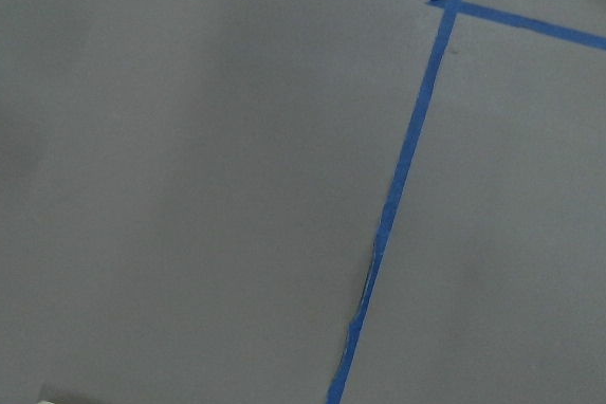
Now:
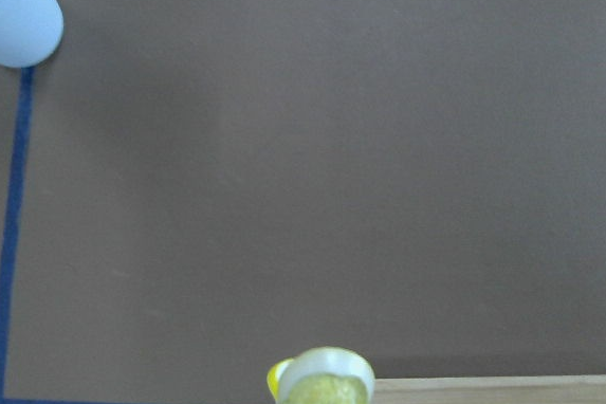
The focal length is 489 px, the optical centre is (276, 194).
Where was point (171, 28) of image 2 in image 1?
[29, 81]
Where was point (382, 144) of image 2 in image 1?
[156, 223]
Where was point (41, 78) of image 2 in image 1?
out of view
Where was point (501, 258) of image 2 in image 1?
[217, 348]
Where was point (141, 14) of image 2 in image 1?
[10, 64]
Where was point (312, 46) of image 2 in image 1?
[130, 126]
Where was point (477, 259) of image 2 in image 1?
[197, 343]
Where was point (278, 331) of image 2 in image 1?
[22, 349]
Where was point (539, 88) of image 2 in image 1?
[301, 214]
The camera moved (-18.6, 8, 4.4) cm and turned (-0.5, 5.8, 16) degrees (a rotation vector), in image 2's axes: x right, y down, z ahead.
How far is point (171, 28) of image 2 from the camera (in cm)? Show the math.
In image 1: (29, 81)
Lens distortion: small
With the camera's turn undone = (29, 81) rotated by (0.5, -5.8, -16) degrees = (-61, 154)
Shift in x = -61 − 171 = -232 px
Pixels from centre = -61 − 276 = -337 px
Depth = (focal length × move right − pixels from centre × move ahead) ÷ shift = (489 × (-18.6) − (-337) × 4.4) ÷ (-232) = (-9095.4 − (-1482.8)) ÷ (-232) = -7612.6 ÷ (-232) = 32.8 cm
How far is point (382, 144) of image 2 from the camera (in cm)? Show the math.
In image 1: (156, 223)
Lens distortion: small
With the camera's turn undone = (156, 223) rotated by (0.5, -5.8, -16) degrees = (115, 259)
Shift in x = 115 − 382 = -267 px
Pixels from centre = 115 − 276 = -161 px
Depth = (focal length × move right − pixels from centre × move ahead) ÷ shift = (489 × (-18.6) − (-161) × 4.4) ÷ (-267) = (-9095.4 − (-708.4)) ÷ (-267) = -8387 ÷ (-267) = 31.4 cm
